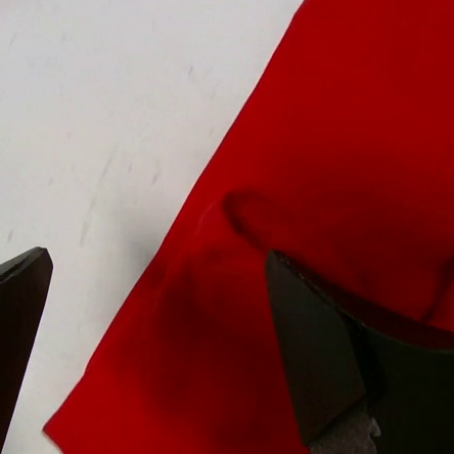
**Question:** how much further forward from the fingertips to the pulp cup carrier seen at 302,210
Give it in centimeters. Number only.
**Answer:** Not found.

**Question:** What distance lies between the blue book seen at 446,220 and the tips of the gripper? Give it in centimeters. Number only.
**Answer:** Not in the image.

